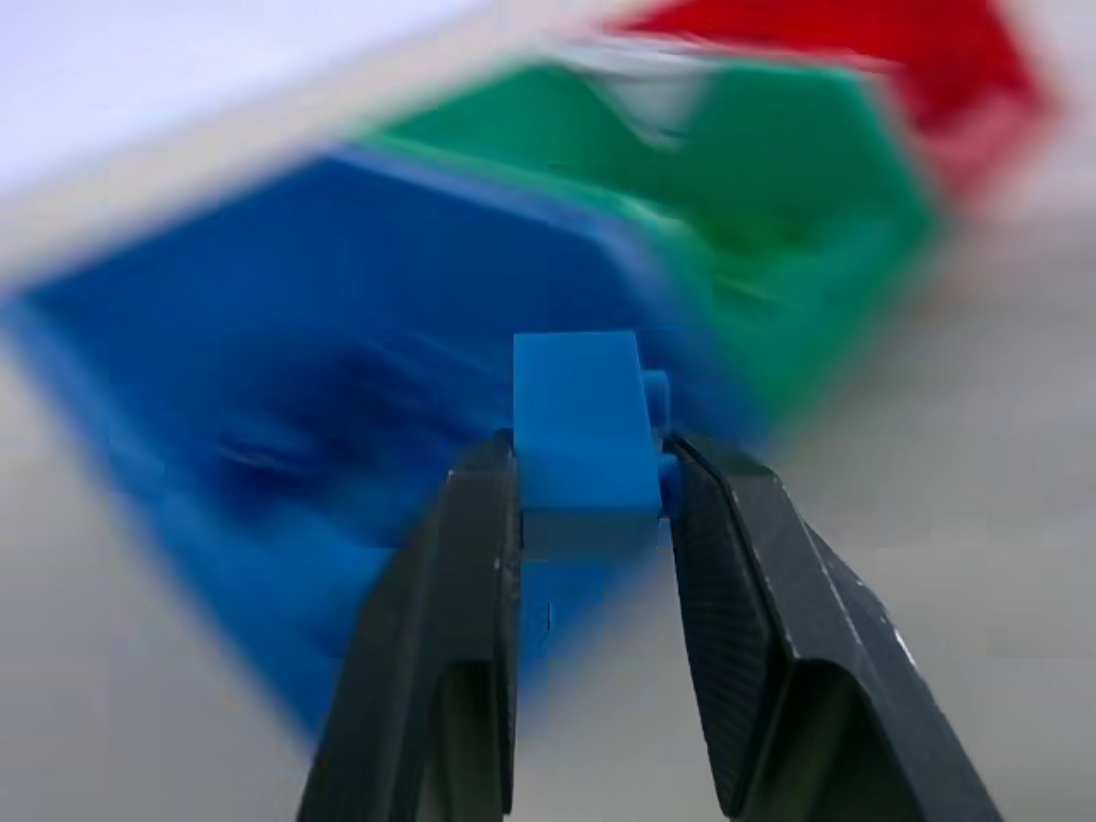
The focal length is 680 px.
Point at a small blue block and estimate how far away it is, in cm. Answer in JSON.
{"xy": [584, 437], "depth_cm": 9.2}
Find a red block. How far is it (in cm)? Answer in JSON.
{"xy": [976, 101], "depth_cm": 29.5}
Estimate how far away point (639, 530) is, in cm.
8.9
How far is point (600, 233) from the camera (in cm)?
15.7
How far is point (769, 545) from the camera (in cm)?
6.6
